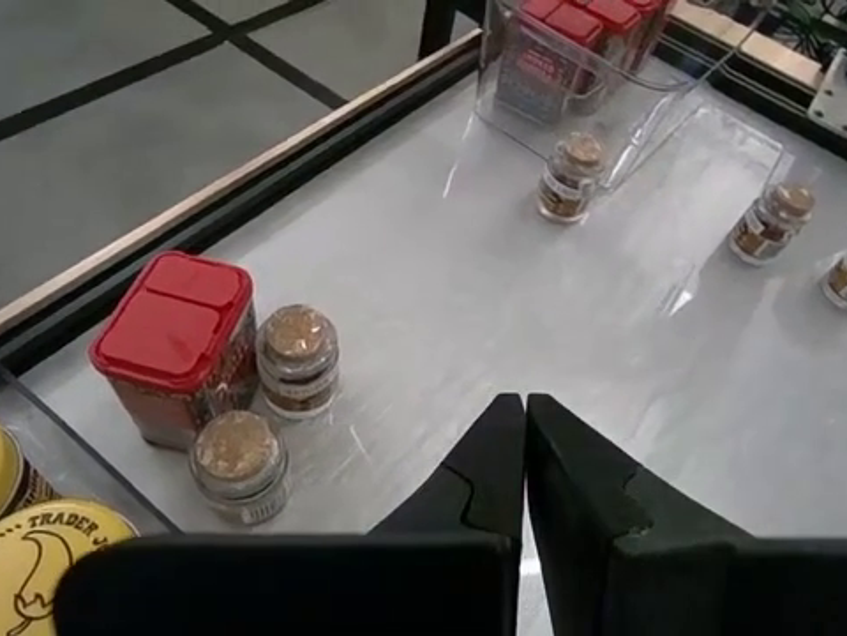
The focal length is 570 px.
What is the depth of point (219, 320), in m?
0.25
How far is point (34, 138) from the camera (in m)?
1.49
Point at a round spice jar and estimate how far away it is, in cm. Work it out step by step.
Position in the image: (237, 458)
Endpoints: (191, 468), (286, 468)
Size in the image = 286 - 191 = 95 px
Real size: about 3.9 cm
Depth = focal length * real size / size in the image = 570 * 3.9 / 95 = 23.4 cm
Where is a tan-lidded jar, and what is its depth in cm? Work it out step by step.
Position in the image: (297, 341)
Endpoints: (258, 361), (337, 361)
Size in the image = 337 - 258 = 79 px
Real size: about 3.8 cm
Depth = focal length * real size / size in the image = 570 * 3.8 / 79 = 27.4 cm
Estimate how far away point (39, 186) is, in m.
1.41
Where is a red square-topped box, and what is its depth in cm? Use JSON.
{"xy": [175, 343], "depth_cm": 23.6}
